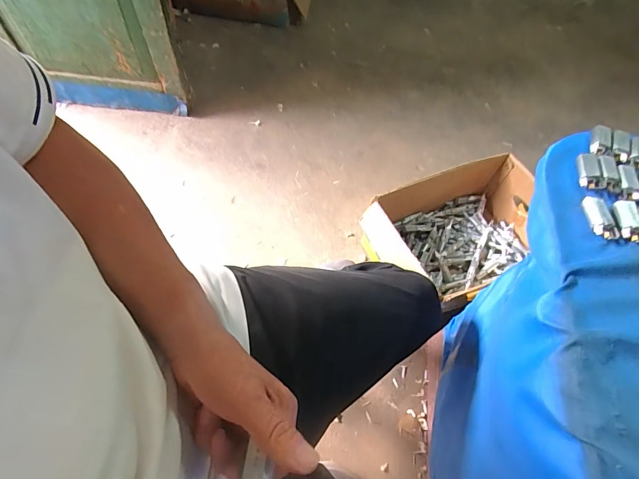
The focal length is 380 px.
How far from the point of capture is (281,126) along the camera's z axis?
1326 millimetres

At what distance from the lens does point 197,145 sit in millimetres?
1220

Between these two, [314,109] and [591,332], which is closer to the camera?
[591,332]

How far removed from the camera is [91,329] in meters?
0.247

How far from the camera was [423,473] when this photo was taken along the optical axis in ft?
2.681

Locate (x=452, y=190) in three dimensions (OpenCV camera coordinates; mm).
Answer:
(373, -138, 1079)

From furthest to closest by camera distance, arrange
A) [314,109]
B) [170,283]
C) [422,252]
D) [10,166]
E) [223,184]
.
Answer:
[314,109]
[223,184]
[422,252]
[170,283]
[10,166]

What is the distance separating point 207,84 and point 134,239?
1303mm

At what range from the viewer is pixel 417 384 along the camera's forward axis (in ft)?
3.025

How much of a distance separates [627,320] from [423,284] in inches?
10.16

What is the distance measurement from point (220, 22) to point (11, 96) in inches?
60.38

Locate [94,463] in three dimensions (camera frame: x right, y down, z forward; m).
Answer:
(-0.131, 0.130, 0.220)

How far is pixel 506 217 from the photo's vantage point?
1108 mm

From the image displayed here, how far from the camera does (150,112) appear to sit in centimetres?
126.7

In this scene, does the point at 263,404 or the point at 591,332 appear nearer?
the point at 263,404

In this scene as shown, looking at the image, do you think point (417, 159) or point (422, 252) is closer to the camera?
point (422, 252)

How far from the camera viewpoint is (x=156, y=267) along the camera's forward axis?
292 millimetres

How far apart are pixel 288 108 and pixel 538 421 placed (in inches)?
48.90

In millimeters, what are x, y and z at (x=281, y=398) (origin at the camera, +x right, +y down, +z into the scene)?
(-27, 111, 266)

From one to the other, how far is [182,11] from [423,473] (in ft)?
5.875

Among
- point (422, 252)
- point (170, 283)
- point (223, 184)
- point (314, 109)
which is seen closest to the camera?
point (170, 283)

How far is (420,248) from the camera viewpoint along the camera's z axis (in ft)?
3.450

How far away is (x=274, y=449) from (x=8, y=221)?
21.0 cm
